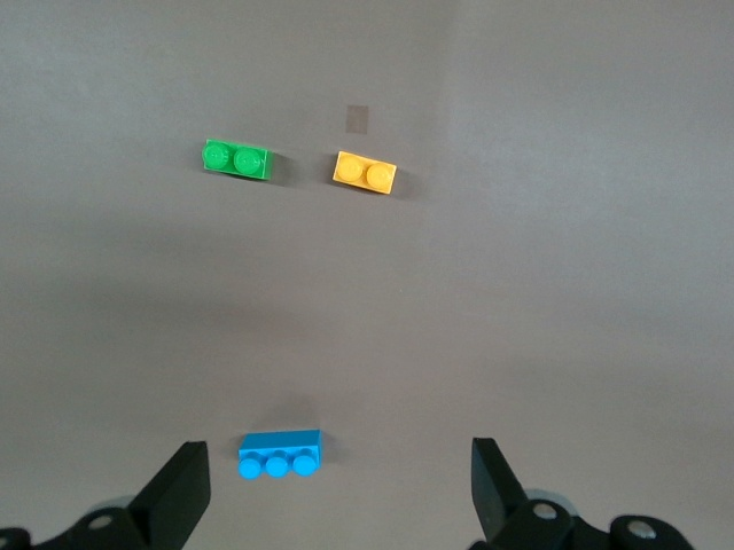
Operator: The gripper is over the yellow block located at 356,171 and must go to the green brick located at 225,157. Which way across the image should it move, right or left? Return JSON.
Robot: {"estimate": "left"}
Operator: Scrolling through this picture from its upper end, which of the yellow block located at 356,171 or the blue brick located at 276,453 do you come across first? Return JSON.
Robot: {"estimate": "the yellow block"}
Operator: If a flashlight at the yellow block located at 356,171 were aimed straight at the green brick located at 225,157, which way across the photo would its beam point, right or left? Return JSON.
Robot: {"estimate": "left"}
